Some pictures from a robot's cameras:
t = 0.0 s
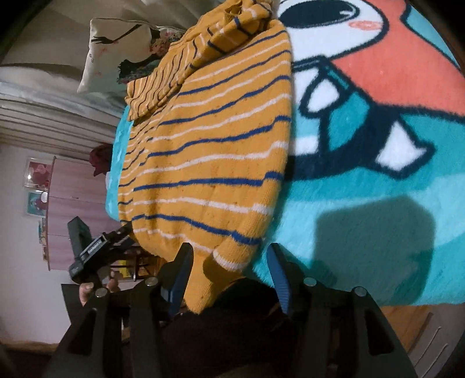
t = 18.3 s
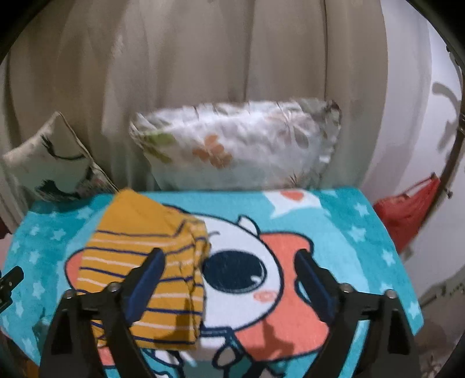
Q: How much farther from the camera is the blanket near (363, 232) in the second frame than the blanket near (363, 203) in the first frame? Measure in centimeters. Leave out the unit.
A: 28.2
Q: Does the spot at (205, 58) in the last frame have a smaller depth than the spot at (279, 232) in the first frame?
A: No.
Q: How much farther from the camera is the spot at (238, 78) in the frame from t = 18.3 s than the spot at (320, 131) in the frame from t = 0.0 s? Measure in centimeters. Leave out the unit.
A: 21.3
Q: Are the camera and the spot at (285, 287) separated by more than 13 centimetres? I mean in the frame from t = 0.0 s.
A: No.
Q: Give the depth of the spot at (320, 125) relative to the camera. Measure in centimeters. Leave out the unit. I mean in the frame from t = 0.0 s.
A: 10.6
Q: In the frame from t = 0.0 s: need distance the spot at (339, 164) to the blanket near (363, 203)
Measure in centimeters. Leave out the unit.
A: 2.9
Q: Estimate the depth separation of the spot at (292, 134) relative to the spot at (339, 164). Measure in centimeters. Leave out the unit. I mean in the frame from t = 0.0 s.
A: 2.4
